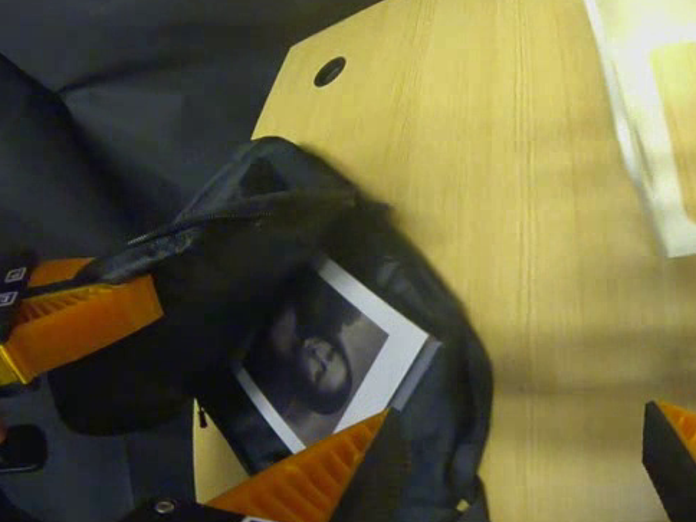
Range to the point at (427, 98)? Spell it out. Forty-three centimetres
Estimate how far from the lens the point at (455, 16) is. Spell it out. Forty-six centimetres
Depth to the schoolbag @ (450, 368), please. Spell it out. Twenty-nine centimetres
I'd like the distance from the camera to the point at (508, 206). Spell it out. Thirty-three centimetres
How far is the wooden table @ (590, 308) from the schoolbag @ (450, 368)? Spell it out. Ten centimetres
